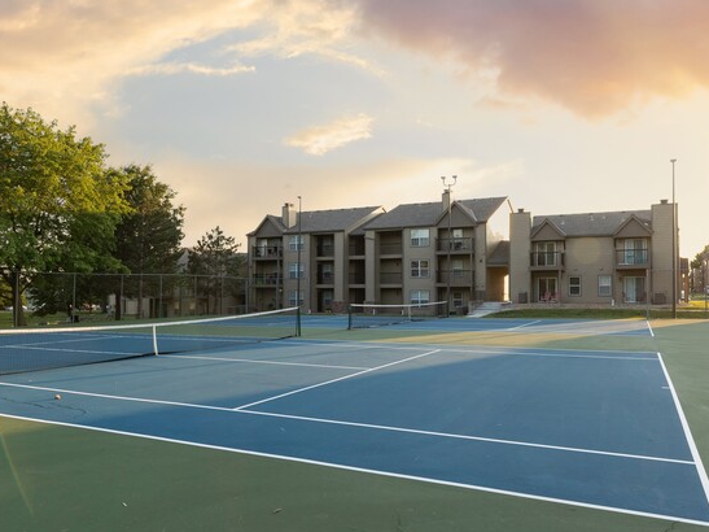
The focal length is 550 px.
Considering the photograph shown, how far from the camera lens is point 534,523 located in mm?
4315

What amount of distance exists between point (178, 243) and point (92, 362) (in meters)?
41.1

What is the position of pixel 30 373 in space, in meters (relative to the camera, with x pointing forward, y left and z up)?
(14.46, 8.23, -2.76)

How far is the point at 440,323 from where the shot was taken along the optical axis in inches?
1388

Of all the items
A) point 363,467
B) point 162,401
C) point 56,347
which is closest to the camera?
point 363,467

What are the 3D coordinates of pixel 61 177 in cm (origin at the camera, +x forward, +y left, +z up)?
(3918, 1995, 600)

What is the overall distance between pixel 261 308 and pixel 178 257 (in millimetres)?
10661

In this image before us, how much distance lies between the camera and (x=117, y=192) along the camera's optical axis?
43480 mm

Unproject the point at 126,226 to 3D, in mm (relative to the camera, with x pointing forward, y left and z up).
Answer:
(53587, 21465, 3639)

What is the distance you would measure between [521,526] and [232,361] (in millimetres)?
12620

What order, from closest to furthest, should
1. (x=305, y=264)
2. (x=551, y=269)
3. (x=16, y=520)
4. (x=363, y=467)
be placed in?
1. (x=16, y=520)
2. (x=363, y=467)
3. (x=551, y=269)
4. (x=305, y=264)

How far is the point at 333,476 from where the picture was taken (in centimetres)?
565

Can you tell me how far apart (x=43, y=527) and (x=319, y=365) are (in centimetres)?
1041

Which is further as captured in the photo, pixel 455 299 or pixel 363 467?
pixel 455 299

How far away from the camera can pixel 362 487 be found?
530cm

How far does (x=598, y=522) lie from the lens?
14.1 feet

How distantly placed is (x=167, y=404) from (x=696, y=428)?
8429 millimetres

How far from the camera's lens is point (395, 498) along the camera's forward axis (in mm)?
4978

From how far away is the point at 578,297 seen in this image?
47.4 meters

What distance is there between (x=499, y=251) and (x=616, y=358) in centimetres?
3868

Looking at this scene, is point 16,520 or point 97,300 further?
point 97,300

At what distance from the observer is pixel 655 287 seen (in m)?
44.8
